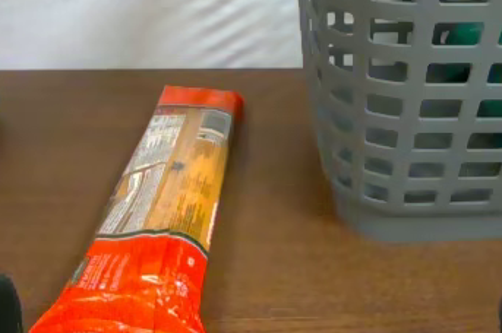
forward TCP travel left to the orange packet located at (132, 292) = 12.7 cm
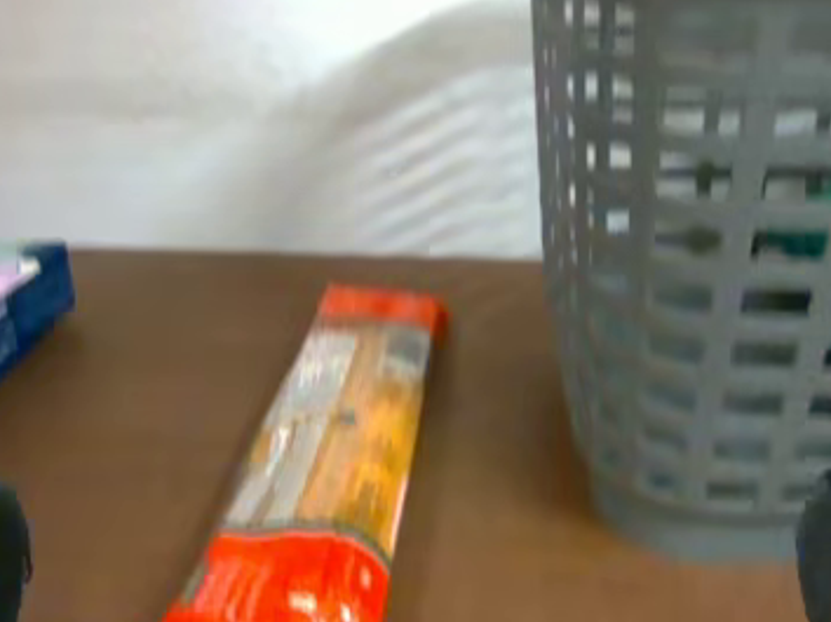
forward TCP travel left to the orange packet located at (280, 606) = 12.0 cm
